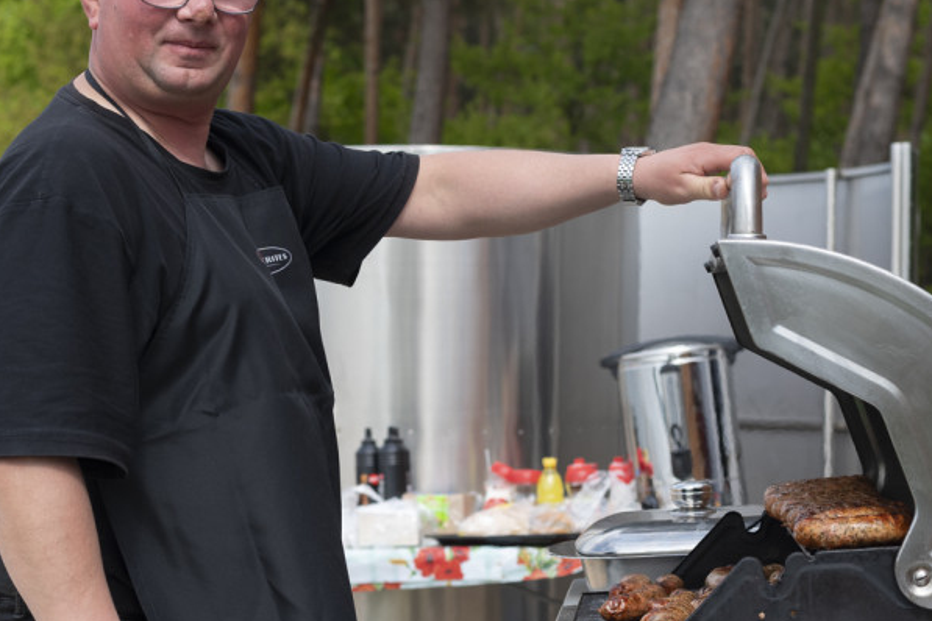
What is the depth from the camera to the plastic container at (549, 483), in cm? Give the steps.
Opposite edges: (551, 456), (551, 504)
Physical size parallel to the image plane ≈ 16.4 cm
Size in pixels = 504 - 456 = 48 px
Focal length ≈ 1440 px
Depth = focal length × physical size / size in pixels = 1440 × 16.4 / 48 = 492.0 cm
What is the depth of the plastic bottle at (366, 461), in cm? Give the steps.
Opposite edges: (369, 426), (372, 492)
Physical size parallel to the image plane ≈ 23.4 cm
Size in pixels = √((372 - 369)² + (492 - 426)²) = 66 px
Depth = focal length × physical size / size in pixels = 1440 × 23.4 / 66 = 510.5 cm
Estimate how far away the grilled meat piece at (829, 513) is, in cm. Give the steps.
Opposite edges: (767, 514), (905, 505)
Physical size parallel to the image plane ≈ 18.0 cm
Size in pixels = √((905 - 767)² + (514 - 505)²) = 138 px
Depth = focal length × physical size / size in pixels = 1440 × 18.0 / 138 = 187.8 cm
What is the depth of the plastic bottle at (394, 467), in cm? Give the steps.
Opposite edges: (392, 425), (396, 498)
Physical size parallel to the image plane ≈ 25.5 cm
Size in pixels = √((396 - 392)² + (498 - 425)²) = 73 px
Depth = focal length × physical size / size in pixels = 1440 × 25.5 / 73 = 503.0 cm
